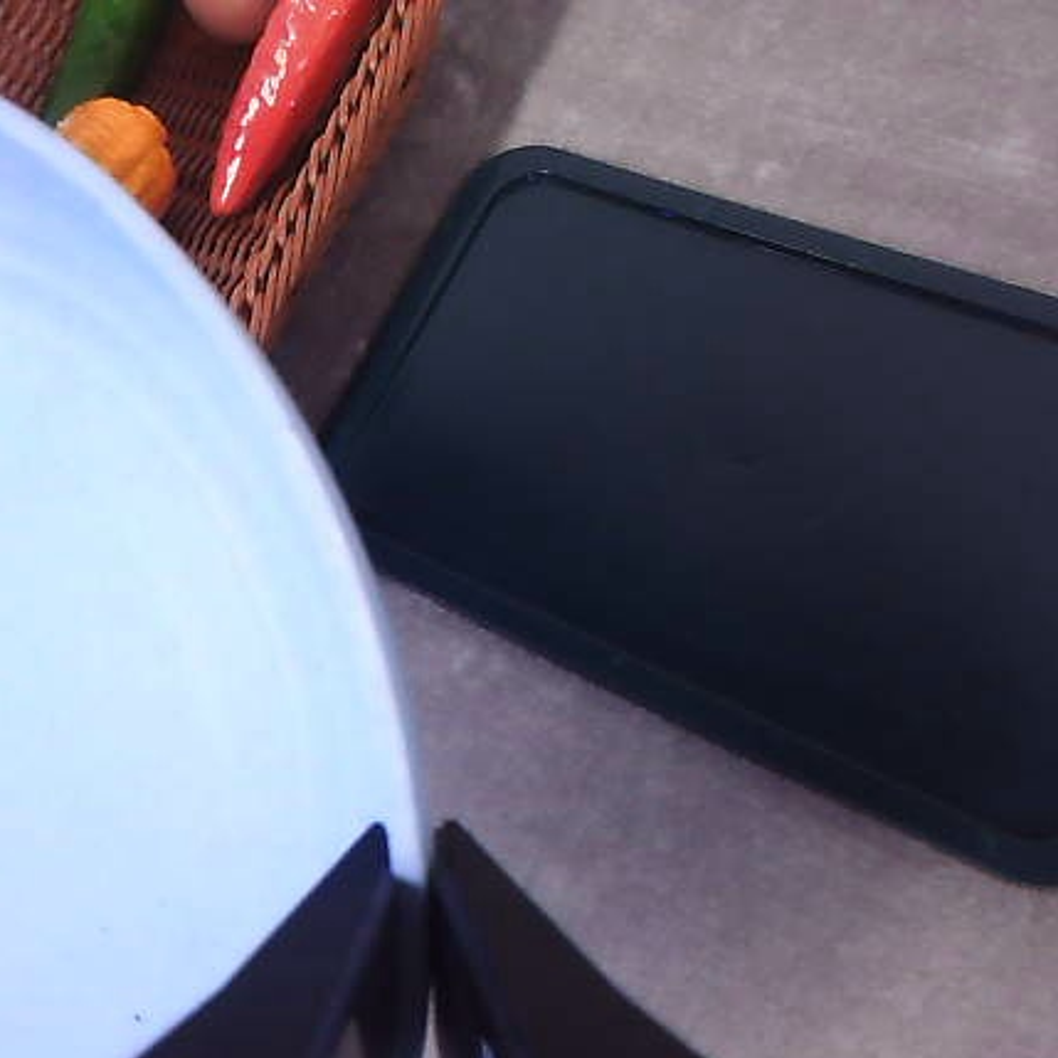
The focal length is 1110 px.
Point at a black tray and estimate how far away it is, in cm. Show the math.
Location: (824, 492)
Opposite edges: (691, 724), (909, 257)
Apparent size = sqrt((909 - 691)^2 + (724 - 257)^2) = 515 px
True size: about 16.3 cm
Depth = focal length * true size / apparent size = 1110 * 16.3 / 515 = 35.1 cm
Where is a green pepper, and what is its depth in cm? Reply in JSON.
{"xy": [80, 80], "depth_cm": 43.4}
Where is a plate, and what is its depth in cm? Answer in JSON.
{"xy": [3, 709], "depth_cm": 14.7}
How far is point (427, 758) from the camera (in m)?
0.347
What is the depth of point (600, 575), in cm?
34.7
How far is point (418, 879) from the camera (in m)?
0.101
